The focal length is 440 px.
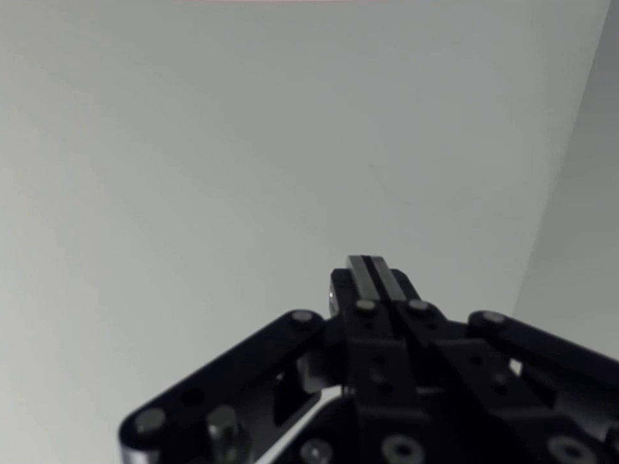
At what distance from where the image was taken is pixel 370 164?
1.860ft

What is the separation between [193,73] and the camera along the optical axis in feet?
1.748

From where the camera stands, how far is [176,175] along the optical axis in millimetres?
512

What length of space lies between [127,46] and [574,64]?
2.031 feet

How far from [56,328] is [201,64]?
0.350 meters

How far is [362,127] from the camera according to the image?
1.857 feet

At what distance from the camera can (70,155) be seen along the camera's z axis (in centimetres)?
47.9

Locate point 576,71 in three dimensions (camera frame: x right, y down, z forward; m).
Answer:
(0.383, -0.232, 0.666)

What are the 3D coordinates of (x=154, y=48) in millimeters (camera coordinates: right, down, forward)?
(-190, -225, 527)

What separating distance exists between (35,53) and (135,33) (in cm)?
11.6

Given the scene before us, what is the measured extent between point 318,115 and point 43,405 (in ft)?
1.478

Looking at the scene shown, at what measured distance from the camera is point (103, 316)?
1.542ft

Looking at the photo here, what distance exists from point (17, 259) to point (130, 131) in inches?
7.37

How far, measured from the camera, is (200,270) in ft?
1.643

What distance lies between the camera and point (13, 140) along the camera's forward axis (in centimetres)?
46.6

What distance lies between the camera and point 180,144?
0.518 m

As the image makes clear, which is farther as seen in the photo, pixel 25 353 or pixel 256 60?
pixel 256 60

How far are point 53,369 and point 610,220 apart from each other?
2.432 ft

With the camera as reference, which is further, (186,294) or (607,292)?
(607,292)

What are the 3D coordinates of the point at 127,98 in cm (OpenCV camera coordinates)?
(-21.5, -15.8, 51.0)

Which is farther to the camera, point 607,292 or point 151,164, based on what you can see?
point 607,292
